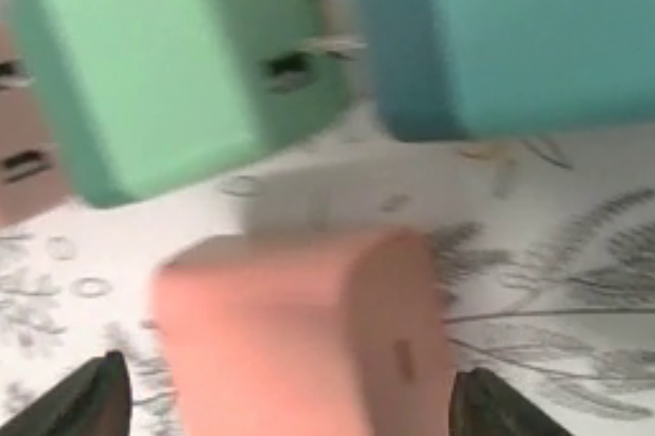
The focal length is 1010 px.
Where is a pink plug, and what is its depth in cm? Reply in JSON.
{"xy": [302, 360], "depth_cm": 15.6}
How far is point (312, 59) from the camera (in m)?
0.160
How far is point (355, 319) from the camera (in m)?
0.152
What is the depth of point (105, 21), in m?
0.155
